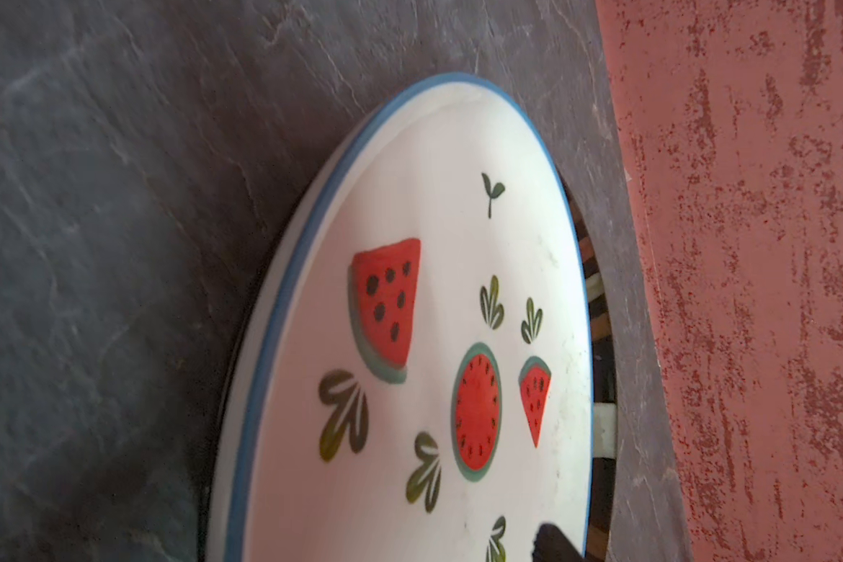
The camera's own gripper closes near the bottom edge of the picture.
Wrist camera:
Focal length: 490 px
### hand lined up w/ the plate at (406, 422) to within 1 in? Answer in JSON.
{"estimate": true}

### How far ahead of the fingertips, in the direction they point, is the plate at (406, 422), in inches? Answer in JSON.
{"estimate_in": 2.0}

